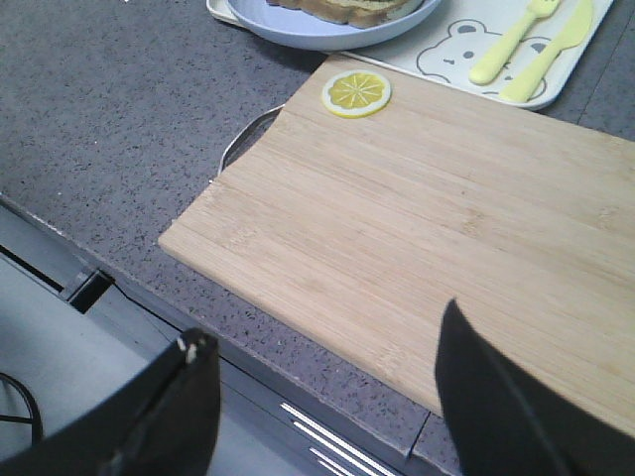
Is the tray at (438, 52) at a distance of less than 62 cm from the tips of the gripper fingers?
Yes
